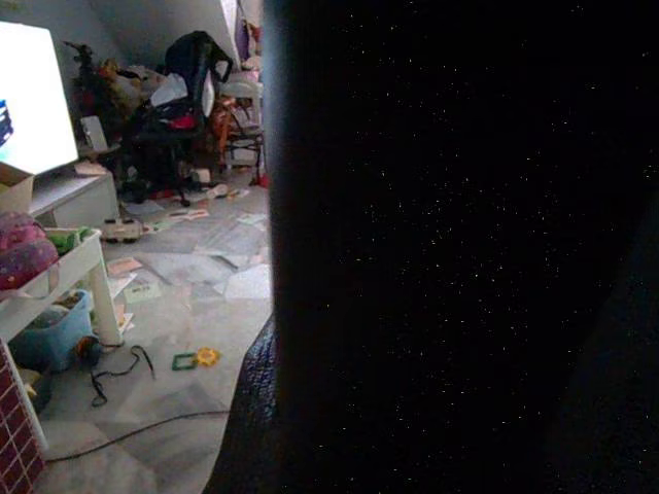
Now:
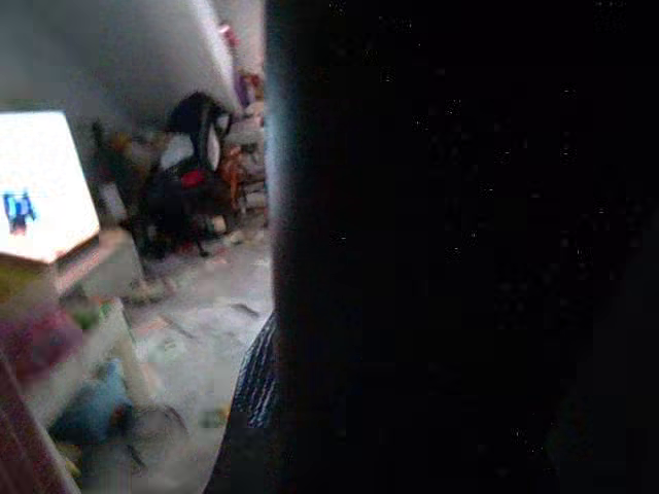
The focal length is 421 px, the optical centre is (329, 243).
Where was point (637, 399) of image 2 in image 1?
out of view
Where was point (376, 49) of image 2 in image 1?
out of view
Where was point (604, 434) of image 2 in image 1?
out of view
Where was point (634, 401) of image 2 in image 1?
out of view
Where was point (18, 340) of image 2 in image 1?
out of view
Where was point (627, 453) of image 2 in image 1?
out of view
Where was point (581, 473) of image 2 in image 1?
out of view
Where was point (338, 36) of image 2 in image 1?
out of view
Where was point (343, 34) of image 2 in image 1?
out of view
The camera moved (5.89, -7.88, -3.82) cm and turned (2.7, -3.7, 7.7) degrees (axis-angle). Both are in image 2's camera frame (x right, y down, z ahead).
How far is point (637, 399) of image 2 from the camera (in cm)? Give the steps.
Match in image 1: out of view, so can't triangulate
Depth by eye ≈ 6.5 cm
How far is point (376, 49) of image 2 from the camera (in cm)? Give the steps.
Match in image 1: out of view, so can't triangulate
Depth by eye ≈ 4.6 cm
